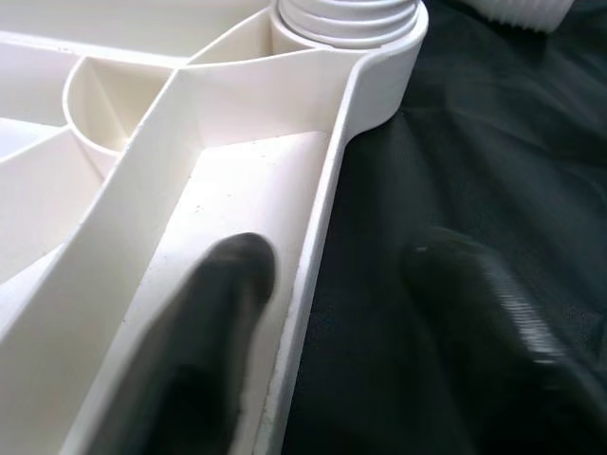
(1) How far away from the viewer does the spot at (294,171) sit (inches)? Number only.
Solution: 6.5
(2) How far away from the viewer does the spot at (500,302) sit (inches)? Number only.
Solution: 2.6
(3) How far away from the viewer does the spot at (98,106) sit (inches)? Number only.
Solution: 6.1
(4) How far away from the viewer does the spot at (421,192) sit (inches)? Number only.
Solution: 6.4
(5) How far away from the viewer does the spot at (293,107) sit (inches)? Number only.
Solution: 6.4
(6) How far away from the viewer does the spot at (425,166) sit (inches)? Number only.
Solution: 6.8
